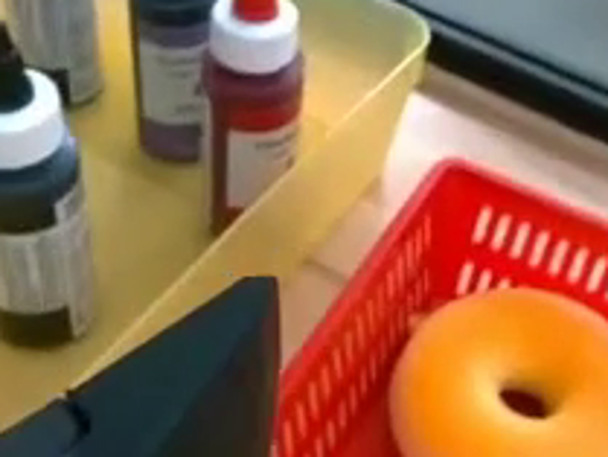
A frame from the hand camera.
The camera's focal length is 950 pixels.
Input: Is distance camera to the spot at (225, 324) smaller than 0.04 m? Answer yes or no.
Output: No.
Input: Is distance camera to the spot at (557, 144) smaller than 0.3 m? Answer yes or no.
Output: No.
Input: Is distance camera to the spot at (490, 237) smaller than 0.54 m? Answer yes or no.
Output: Yes.
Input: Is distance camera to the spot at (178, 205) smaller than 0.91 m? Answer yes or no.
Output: Yes.
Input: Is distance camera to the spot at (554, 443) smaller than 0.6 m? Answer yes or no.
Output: Yes.
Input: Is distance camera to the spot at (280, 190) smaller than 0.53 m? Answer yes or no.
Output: Yes.
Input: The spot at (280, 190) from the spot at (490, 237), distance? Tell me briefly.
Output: It's about 0.08 m.
